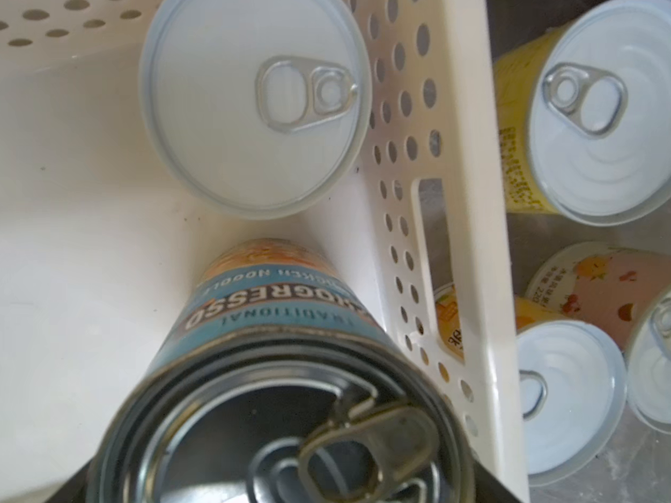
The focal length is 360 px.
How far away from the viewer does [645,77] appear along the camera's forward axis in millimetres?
160

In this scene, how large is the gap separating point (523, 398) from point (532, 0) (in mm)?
183

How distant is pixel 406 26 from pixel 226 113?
6.9cm

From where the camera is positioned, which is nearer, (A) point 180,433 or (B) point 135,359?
(A) point 180,433

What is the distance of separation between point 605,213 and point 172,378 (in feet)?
0.579

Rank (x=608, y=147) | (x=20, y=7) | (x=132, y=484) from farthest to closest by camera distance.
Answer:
(x=608, y=147) → (x=20, y=7) → (x=132, y=484)

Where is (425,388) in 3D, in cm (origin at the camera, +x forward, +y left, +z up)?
(7.6, -1.7, -2.6)

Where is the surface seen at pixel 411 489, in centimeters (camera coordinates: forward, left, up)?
(7.1, -1.4, -4.4)

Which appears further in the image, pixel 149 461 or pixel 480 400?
pixel 480 400

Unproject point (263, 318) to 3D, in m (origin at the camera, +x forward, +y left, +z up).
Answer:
(0.073, 0.015, -0.013)

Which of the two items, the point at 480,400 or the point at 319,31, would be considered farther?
the point at 480,400

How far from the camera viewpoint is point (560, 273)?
226 millimetres

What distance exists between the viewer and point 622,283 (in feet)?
0.641

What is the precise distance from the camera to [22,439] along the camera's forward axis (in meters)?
0.172

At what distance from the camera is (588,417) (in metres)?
0.186

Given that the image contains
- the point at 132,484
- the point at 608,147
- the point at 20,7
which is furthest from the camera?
the point at 608,147

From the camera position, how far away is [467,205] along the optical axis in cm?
13.0

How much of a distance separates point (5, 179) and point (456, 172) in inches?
7.90

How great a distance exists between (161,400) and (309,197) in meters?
0.090

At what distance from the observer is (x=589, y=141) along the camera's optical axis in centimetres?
16.0

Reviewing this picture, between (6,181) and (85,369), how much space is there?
0.099 metres

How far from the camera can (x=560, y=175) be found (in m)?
0.159

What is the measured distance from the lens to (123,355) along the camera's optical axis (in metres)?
0.180
